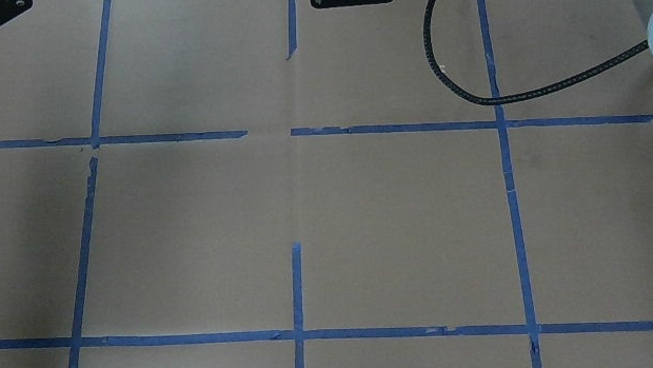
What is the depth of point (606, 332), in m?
0.77
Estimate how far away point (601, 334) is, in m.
0.77
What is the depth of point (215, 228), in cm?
84.0
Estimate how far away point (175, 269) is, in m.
0.82
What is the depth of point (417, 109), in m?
0.89
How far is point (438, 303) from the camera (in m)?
0.79
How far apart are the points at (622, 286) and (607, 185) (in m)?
0.12
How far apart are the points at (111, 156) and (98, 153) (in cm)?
1.6
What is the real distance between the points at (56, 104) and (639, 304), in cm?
70.6
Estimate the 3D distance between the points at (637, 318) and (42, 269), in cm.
64.8
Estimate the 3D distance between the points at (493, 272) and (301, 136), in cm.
26.6
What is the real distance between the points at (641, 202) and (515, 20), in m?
0.27
